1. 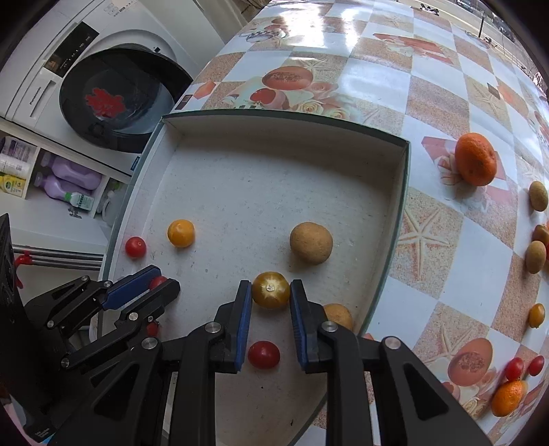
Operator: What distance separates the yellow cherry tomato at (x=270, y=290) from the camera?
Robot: 11.6 cm
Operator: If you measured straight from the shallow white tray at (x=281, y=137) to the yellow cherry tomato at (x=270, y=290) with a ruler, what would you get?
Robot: 10.6 cm
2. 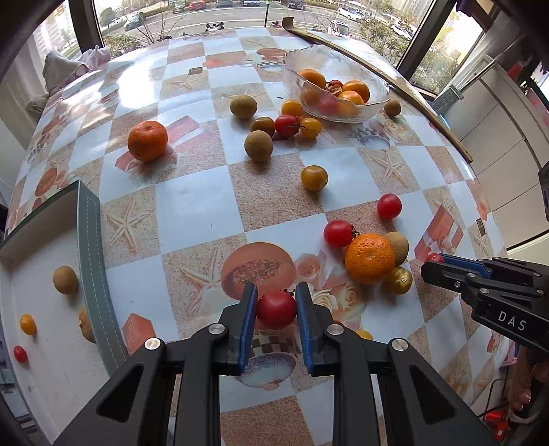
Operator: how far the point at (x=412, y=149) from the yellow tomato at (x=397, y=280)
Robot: 18.6 cm
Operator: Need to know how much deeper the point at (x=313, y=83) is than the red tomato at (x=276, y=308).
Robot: 8.3 cm
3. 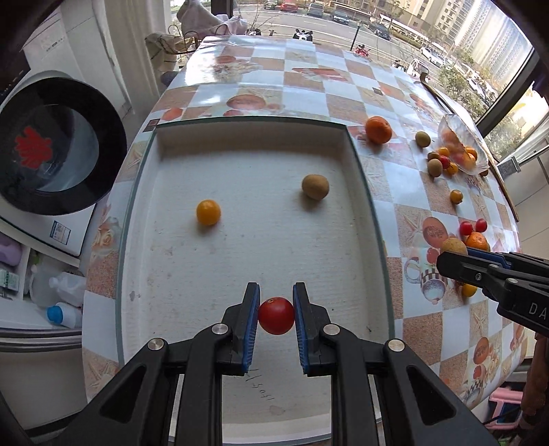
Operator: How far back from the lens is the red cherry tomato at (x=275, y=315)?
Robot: 10.3 cm
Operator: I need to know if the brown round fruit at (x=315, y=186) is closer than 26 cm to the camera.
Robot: yep
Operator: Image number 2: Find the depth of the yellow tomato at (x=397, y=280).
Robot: 14.0 cm
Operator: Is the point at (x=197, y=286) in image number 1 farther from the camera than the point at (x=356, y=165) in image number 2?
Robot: nope
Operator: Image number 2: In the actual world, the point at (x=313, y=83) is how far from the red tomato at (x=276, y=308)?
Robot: 23.0 cm
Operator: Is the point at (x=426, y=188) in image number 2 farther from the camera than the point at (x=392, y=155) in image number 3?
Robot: nope
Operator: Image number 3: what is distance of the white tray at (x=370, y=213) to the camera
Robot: 17.2 cm
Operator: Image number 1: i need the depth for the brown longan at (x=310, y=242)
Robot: 11.2 cm
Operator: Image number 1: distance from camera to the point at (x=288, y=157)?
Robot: 14.8 cm
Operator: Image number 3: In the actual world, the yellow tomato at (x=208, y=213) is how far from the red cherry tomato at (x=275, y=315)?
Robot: 10.3 cm
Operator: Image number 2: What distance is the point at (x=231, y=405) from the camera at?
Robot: 11.3 cm
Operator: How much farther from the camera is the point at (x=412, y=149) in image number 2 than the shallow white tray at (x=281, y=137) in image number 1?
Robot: 7.5 cm
